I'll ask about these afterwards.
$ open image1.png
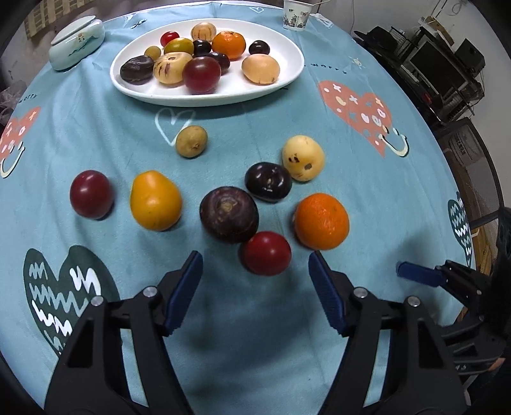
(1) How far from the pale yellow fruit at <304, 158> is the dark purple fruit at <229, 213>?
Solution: 7.2 cm.
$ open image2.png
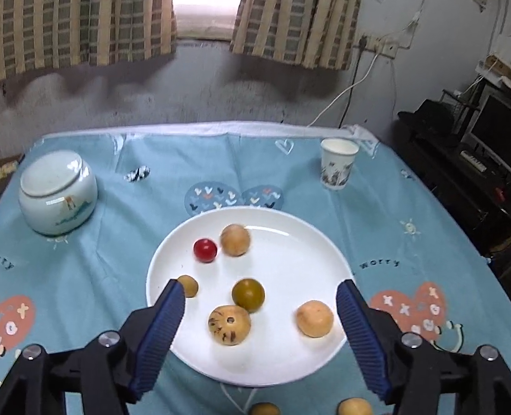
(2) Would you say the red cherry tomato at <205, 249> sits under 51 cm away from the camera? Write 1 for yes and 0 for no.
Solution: 1
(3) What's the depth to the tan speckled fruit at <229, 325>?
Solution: 27.6 cm.
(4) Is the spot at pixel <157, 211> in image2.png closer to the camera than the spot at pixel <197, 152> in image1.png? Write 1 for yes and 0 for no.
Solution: 0
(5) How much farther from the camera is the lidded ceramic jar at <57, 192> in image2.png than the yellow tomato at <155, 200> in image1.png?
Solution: 21.3 cm.
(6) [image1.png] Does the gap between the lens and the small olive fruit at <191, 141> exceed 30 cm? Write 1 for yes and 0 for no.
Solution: 0
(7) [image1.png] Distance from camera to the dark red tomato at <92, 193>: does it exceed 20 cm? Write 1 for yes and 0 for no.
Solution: 0
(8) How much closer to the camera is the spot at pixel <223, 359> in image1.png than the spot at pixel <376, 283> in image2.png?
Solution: 27.4 cm.
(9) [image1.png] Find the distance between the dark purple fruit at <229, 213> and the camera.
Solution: 13.0 cm.
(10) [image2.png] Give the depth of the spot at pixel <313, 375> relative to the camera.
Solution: 27.5 cm.
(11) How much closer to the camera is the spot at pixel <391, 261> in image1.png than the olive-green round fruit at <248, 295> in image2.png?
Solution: 14.1 cm.
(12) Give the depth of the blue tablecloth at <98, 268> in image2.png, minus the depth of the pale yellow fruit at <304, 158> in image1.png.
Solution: 17.8 cm.
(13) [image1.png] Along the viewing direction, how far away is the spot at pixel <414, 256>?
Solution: 17.3 cm.
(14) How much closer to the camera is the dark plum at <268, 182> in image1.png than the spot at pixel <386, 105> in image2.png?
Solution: 109.1 cm.
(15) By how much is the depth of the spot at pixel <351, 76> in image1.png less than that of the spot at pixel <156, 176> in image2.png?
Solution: 20.9 cm.
